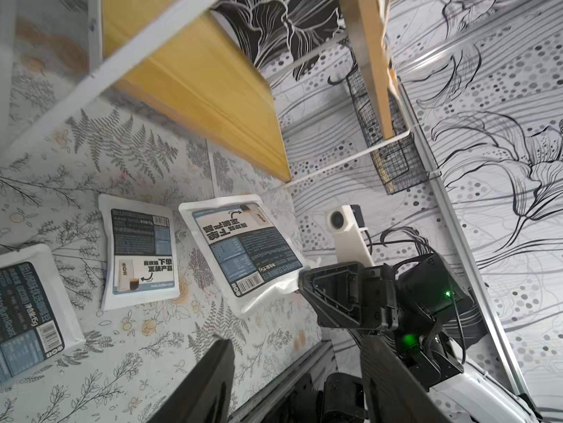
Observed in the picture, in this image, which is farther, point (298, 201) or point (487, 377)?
point (298, 201)

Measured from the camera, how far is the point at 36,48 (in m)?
0.289

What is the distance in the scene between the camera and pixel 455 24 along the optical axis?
70.9 cm

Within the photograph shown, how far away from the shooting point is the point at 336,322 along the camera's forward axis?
10.13 inches

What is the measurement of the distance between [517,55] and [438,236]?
0.547m

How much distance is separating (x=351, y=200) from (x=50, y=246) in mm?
734

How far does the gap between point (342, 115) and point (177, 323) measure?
80.5 centimetres

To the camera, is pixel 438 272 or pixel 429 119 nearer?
pixel 438 272

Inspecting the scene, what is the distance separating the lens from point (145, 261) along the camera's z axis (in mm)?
307

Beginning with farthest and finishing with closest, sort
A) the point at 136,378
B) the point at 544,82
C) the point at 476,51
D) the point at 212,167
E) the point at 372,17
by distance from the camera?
the point at 476,51 → the point at 544,82 → the point at 212,167 → the point at 136,378 → the point at 372,17

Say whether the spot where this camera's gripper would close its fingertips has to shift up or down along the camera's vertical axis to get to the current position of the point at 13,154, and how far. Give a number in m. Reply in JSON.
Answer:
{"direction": "up", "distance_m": 0.097}

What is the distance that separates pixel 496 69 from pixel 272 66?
0.670 metres

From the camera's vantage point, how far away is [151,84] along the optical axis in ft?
0.643

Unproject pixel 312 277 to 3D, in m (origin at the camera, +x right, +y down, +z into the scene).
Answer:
(0.032, 0.063, 0.239)

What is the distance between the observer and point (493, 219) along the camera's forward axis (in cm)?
61.3

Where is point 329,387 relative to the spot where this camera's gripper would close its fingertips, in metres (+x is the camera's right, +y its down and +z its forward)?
(0.086, 0.259, 0.346)

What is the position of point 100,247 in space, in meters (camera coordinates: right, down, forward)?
(-0.205, 0.038, 0.281)

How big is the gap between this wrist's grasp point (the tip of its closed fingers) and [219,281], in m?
0.121

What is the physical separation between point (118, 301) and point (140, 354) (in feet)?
0.206

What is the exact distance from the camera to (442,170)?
2.275 ft

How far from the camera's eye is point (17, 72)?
0.266 meters

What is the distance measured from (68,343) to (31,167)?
165 mm

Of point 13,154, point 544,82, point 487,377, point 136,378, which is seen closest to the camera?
point 13,154

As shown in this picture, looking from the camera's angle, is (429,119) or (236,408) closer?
(236,408)

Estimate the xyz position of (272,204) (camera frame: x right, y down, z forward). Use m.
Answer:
(-0.024, -0.018, 0.700)

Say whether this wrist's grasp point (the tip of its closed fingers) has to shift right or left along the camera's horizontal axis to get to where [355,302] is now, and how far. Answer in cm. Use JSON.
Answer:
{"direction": "right", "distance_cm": 7.5}

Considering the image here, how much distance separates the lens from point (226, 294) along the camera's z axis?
194 millimetres
